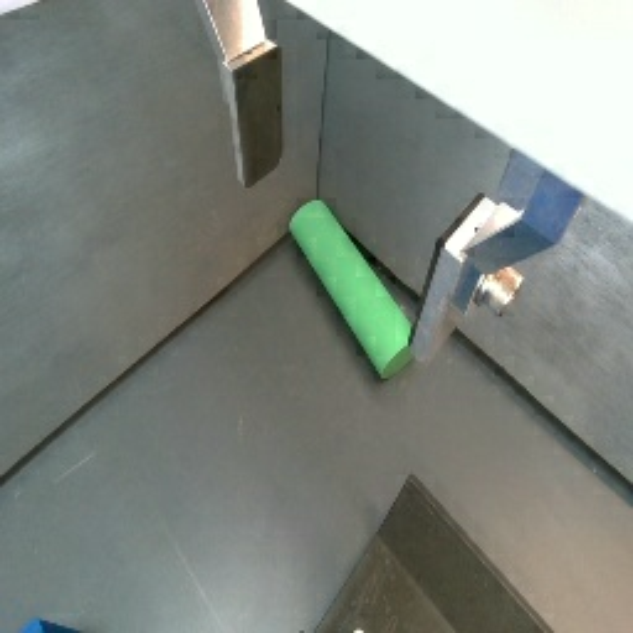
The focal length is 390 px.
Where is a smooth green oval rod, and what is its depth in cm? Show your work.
Position in the image: (379, 325)
Edge pixels: (335, 298), (374, 273)
Apparent size = √((374 − 335)² + (298 − 273)²) = 46 px
Actual size ≈ 3.9 cm
Distance from the camera = focal length × actual size / apparent size = 390 × 3.9 / 46 = 33.1 cm
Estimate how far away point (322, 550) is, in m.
0.26
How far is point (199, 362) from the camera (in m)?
0.33
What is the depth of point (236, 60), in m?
0.15
